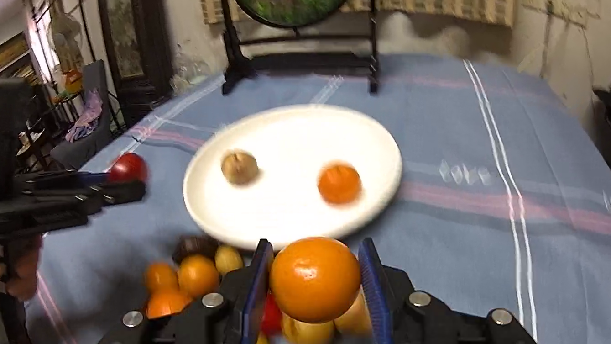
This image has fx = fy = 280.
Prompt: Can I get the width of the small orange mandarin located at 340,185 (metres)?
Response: 0.04 metres

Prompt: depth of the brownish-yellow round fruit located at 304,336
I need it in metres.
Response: 0.17 metres

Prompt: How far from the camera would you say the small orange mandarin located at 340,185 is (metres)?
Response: 0.28 metres

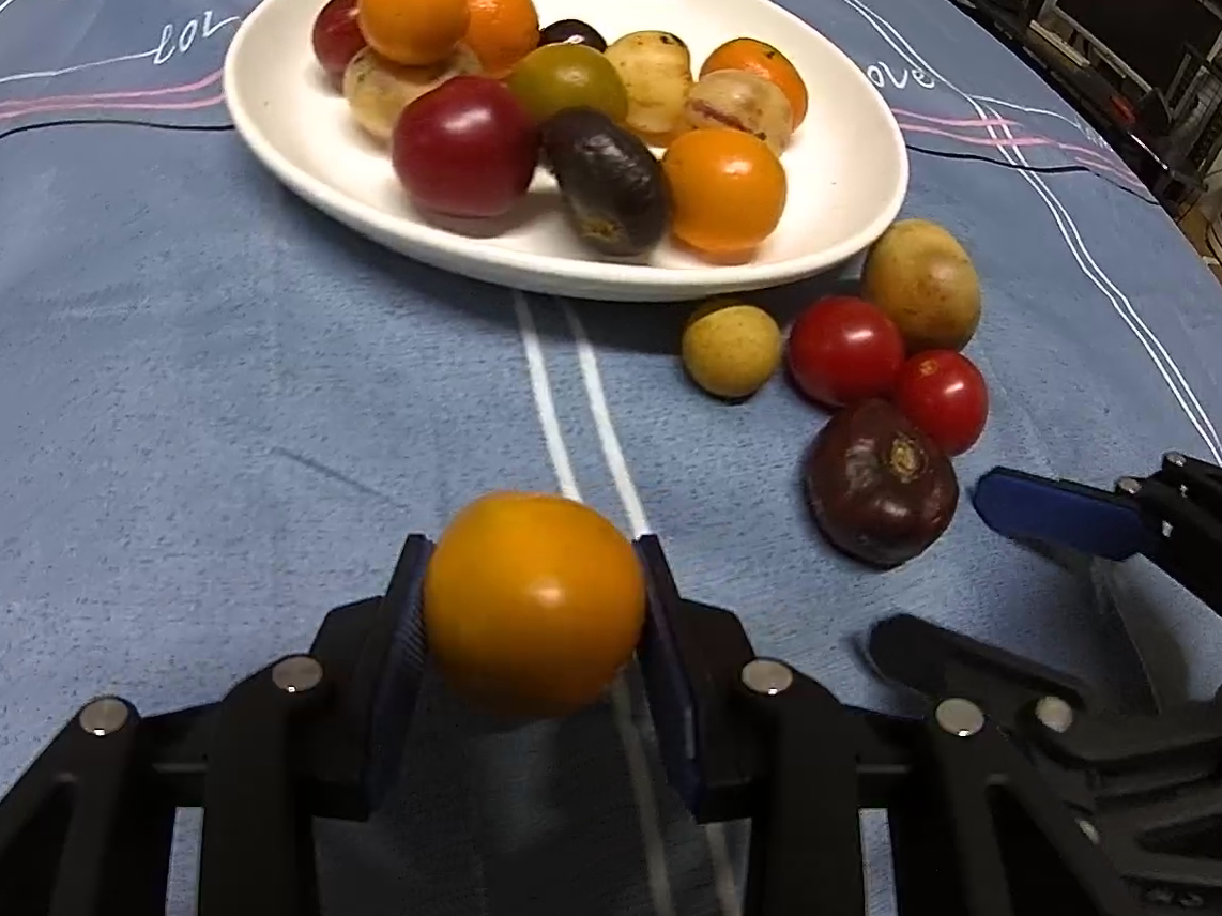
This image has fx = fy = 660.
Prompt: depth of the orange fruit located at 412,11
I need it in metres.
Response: 0.17 metres

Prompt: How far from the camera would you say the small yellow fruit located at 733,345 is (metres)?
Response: 0.16 metres

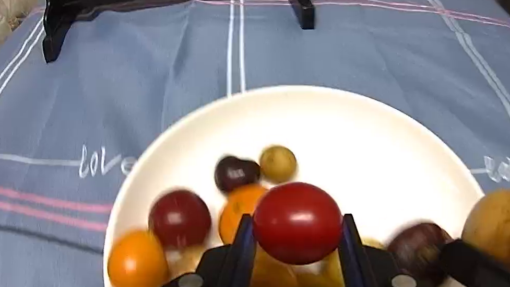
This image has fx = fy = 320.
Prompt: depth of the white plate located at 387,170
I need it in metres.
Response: 0.24 metres

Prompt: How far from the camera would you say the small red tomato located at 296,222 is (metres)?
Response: 0.10 metres

